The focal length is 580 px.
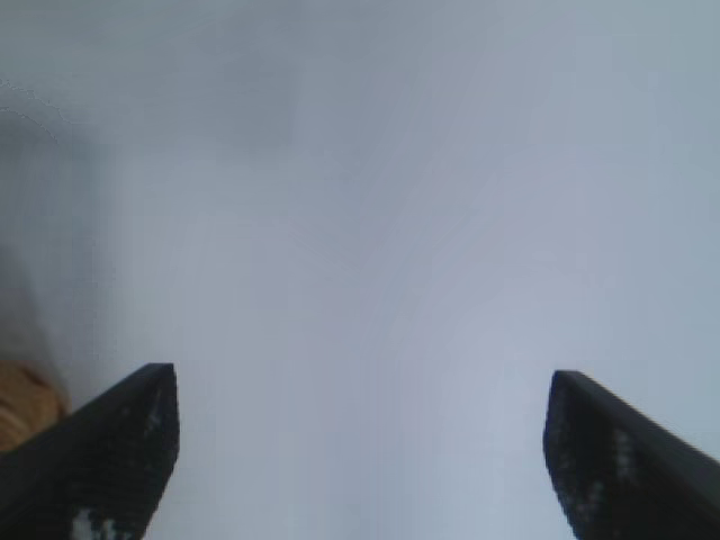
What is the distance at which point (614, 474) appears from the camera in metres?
0.095

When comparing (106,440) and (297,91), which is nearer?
(106,440)

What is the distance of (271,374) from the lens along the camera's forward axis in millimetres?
290

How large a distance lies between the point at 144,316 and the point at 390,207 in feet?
0.434

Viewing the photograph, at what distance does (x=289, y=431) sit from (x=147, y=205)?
13.2 centimetres

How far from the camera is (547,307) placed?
0.299m

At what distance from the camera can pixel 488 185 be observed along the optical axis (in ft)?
0.960

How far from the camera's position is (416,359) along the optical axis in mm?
295

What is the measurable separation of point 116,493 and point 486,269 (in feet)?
0.749

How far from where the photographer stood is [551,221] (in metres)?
0.296

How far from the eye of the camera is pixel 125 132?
0.909 ft

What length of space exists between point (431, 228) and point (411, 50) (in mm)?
89

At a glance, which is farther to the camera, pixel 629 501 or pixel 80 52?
pixel 80 52

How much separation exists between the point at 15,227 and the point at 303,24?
16.8 centimetres

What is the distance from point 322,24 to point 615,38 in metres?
0.148

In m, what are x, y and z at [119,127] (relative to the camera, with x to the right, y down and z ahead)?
(-0.116, -0.062, 0.277)

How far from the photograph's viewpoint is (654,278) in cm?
30.2

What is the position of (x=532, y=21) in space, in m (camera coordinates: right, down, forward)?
(0.084, -0.118, 0.290)

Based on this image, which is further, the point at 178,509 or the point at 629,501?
the point at 178,509

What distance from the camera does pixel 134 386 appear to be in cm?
10.4

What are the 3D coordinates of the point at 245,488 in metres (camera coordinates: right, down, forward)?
(-0.059, 0.117, 0.292)
